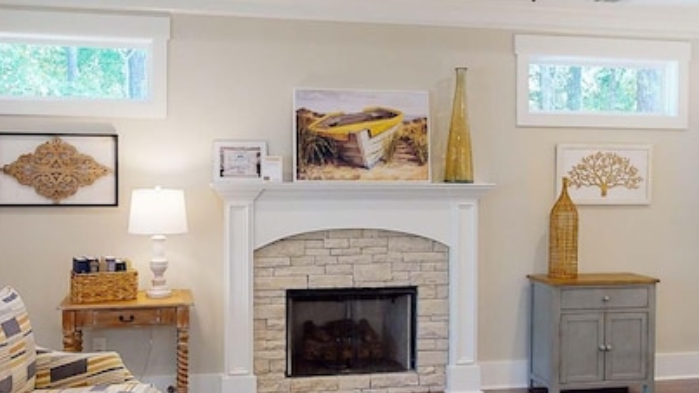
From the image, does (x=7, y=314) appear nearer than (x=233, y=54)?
Yes

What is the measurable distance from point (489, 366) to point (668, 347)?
1.37 m

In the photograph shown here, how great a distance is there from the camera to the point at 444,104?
5.06 meters

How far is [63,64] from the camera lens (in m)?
4.68

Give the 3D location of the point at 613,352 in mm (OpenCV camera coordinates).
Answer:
(1706, 1010, 4879)

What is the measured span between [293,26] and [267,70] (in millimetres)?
329

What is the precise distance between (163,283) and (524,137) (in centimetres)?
258

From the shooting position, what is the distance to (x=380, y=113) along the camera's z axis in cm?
491

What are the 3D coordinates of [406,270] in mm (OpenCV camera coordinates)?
(378, 493, 4976)

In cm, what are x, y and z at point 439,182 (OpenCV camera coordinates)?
(60, -9, 499)

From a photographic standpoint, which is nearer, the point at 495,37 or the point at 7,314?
the point at 7,314

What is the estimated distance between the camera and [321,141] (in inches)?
190

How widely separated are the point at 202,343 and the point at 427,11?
261 centimetres

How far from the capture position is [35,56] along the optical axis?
4.65 m

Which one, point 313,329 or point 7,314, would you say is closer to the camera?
point 7,314

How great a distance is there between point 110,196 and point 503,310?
8.91ft

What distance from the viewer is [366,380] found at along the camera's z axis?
4902 mm

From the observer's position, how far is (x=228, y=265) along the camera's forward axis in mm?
4681

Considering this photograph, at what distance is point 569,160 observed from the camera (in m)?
5.22

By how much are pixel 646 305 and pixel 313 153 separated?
239 cm

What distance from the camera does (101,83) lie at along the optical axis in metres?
4.73
